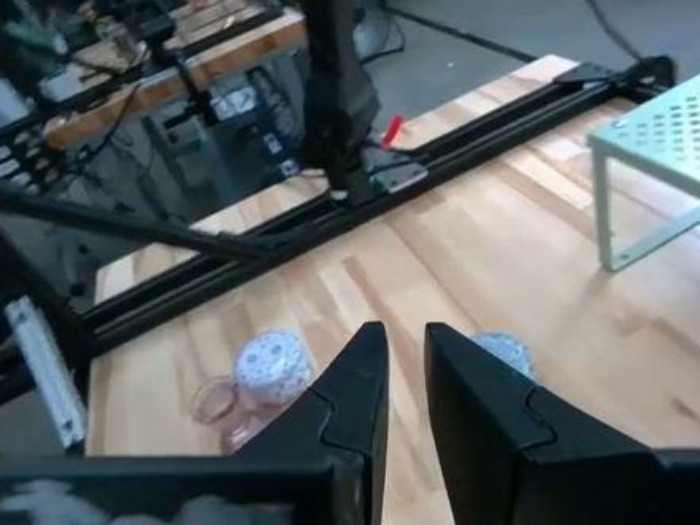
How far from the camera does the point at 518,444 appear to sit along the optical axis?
2.42 inches

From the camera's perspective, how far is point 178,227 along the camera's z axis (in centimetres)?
55.5

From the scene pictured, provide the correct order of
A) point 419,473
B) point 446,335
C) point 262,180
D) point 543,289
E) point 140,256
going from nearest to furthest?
1. point 446,335
2. point 419,473
3. point 543,289
4. point 140,256
5. point 262,180

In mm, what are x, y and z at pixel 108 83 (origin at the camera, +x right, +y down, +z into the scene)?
(-678, -505, 1467)

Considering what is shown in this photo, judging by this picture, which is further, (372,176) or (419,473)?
(372,176)

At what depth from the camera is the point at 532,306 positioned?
45.0 cm

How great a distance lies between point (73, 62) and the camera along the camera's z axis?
150.2cm

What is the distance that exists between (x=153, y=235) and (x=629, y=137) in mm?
446

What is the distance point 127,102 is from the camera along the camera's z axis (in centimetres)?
140.0

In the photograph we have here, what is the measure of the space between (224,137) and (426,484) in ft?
8.099

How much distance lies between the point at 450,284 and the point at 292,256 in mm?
200

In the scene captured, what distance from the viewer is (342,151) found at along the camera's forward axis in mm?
568

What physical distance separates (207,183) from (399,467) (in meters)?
2.263

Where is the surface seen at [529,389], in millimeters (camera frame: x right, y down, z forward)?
(26, 18, 74)

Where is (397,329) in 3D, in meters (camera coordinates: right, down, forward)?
(0.045, 0.062, 0.480)

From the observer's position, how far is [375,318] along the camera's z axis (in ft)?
1.639

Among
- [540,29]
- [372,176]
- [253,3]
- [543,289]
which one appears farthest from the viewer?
[540,29]

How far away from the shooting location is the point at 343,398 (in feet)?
0.235

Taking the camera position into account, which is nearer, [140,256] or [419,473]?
[419,473]

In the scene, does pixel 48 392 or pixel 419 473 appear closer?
pixel 419 473

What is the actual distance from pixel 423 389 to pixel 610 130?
246 millimetres

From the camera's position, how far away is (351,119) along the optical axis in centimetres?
53.9

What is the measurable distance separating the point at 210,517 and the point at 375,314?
18.56 inches
